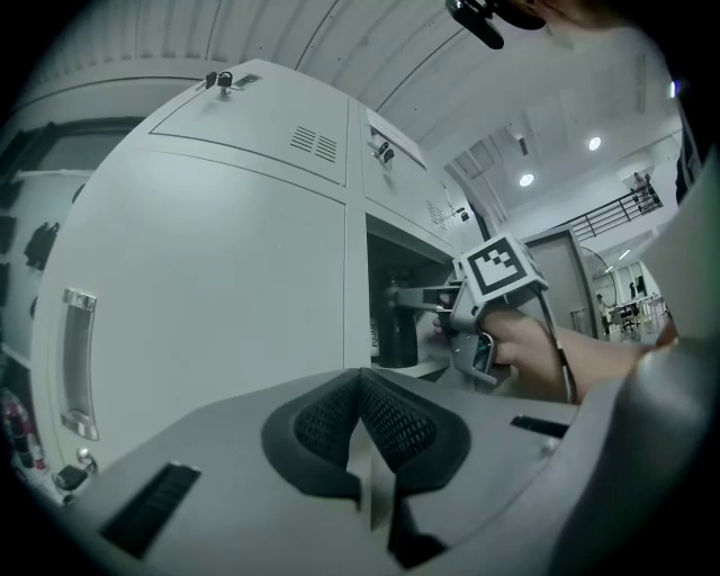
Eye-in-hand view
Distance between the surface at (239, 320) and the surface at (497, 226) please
7.160 metres.
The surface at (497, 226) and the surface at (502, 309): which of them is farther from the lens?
The surface at (497, 226).
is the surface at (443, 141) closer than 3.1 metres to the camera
Yes.
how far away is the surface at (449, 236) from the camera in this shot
0.374 metres.
